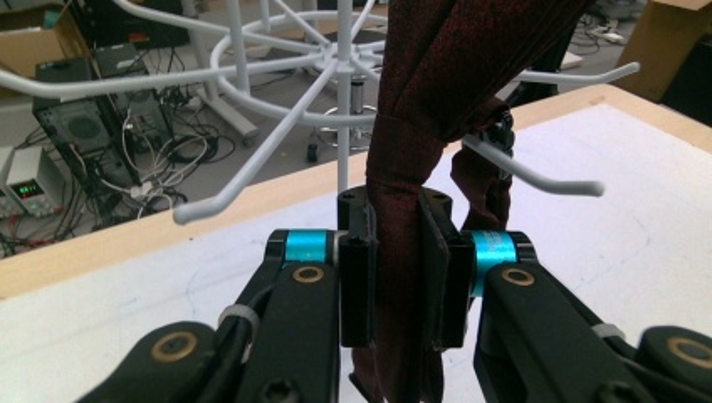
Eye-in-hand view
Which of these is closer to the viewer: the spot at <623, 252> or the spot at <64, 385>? the spot at <64, 385>
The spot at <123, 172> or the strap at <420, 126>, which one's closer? the strap at <420, 126>
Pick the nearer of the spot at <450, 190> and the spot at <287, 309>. the spot at <287, 309>
